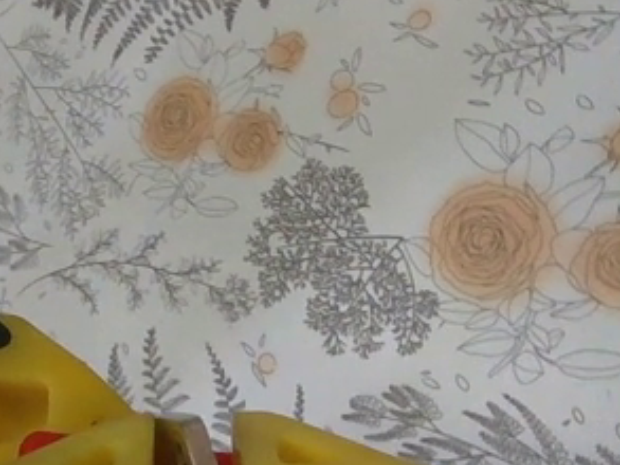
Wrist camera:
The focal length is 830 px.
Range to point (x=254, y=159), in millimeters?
About 336 millimeters
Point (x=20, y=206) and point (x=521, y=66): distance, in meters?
About 0.243 meters
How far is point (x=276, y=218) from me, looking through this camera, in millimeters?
About 325 millimeters
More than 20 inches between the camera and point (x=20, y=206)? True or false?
False
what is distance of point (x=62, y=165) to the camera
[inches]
About 15.3 inches
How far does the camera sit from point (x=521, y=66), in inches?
About 11.5 inches
